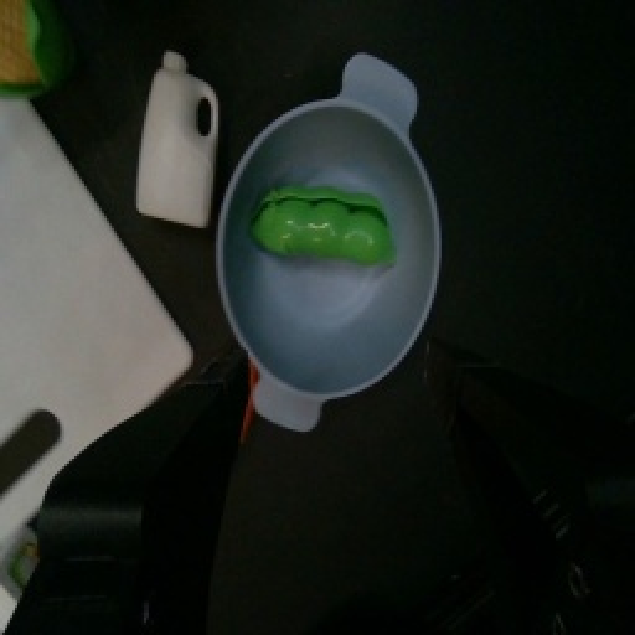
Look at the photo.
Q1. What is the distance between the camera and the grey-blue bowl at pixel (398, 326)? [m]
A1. It's 0.249 m away.

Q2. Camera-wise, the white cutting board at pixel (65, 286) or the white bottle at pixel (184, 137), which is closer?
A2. The nearer one is the white bottle.

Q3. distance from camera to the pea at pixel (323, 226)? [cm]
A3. About 22.9 cm.

